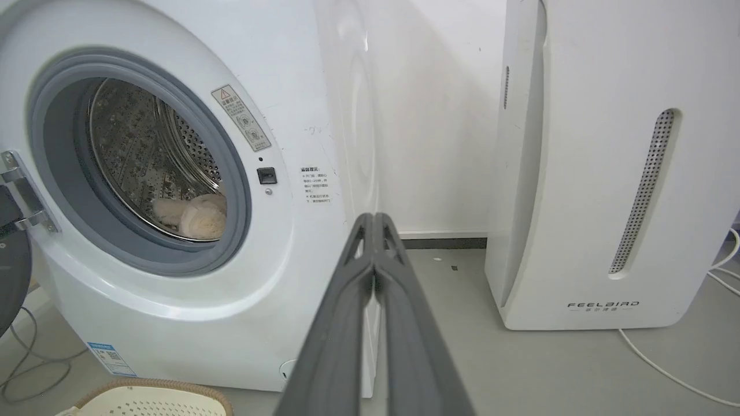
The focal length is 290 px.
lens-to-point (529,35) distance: 424 mm
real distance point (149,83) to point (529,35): 523 mm
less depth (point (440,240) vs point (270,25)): point (270,25)
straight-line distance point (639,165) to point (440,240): 591 mm
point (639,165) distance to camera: 431 mm
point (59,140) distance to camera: 408 mm
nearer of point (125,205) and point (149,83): point (149,83)
